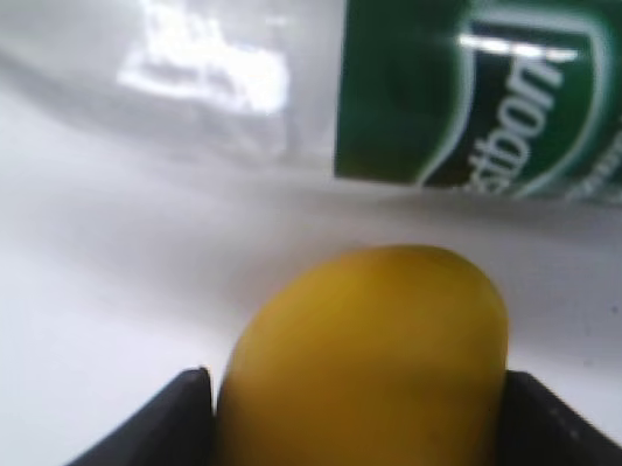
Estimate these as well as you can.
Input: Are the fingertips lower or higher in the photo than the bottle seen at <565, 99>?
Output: Lower
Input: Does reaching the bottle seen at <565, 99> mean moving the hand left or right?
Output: Right
